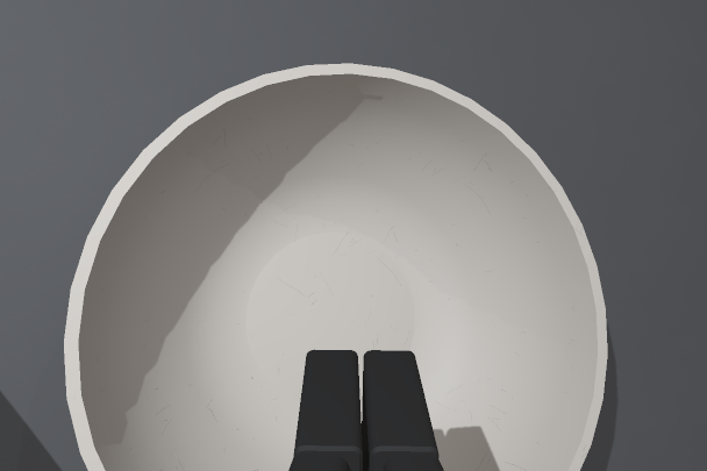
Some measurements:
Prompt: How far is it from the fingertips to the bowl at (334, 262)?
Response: 7.2 centimetres

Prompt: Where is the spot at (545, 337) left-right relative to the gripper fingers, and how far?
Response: right 5.7 centimetres

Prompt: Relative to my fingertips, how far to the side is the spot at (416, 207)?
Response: right 2.1 centimetres

